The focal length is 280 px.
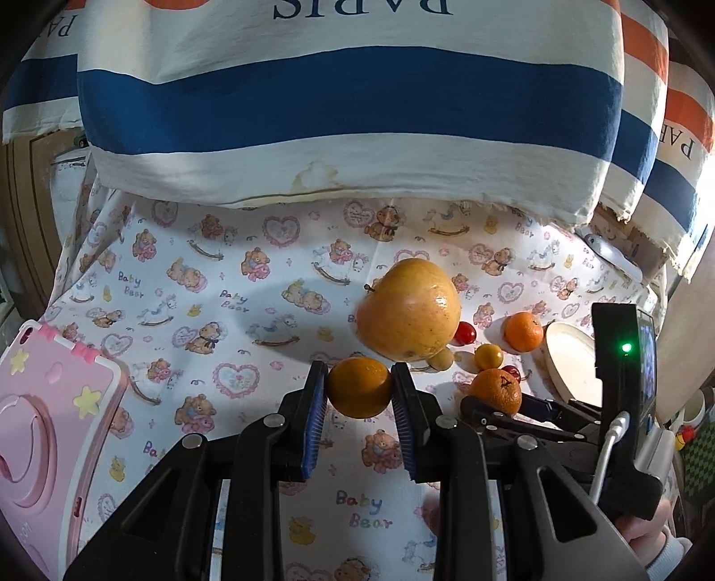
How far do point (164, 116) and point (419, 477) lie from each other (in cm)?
23.4

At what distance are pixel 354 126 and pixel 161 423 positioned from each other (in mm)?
236

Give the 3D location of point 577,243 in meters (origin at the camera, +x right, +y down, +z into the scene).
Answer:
(0.272, -0.068, 0.250)

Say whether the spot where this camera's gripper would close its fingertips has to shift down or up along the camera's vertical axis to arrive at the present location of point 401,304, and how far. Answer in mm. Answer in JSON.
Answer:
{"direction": "up", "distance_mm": 31}

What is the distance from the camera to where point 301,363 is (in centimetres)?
21.5

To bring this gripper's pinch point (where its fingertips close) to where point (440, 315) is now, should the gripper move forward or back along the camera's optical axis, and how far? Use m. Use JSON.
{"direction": "forward", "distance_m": 0.059}

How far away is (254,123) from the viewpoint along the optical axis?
14.3 cm

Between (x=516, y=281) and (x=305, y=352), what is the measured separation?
24.4 centimetres

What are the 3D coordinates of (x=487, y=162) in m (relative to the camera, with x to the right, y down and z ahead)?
(0.086, -0.089, 0.149)

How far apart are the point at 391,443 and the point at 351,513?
0.061 m

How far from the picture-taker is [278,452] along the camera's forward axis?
0.215ft

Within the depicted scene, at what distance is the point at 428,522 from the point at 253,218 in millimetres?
285

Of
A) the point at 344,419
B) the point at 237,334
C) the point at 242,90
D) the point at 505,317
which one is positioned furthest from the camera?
the point at 505,317

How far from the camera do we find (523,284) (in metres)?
0.282

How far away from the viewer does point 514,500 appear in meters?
0.047

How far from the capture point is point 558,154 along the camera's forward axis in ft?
0.382

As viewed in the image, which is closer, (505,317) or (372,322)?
(372,322)

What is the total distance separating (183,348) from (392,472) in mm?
191

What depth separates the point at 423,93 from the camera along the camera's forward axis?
0.133 metres

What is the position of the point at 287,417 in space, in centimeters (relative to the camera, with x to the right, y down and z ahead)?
(-2.1, 3.7, 7.8)

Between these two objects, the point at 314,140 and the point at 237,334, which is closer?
the point at 314,140

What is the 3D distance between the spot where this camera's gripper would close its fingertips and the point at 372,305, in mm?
78

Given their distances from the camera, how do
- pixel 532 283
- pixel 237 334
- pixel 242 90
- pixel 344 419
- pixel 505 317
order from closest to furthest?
1. pixel 242 90
2. pixel 344 419
3. pixel 237 334
4. pixel 532 283
5. pixel 505 317

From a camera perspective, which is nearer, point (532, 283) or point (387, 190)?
point (387, 190)

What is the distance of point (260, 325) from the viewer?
0.235m

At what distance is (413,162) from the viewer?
158 millimetres

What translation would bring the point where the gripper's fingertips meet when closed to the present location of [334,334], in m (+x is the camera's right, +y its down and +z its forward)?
(-0.019, -0.002, 0.119)
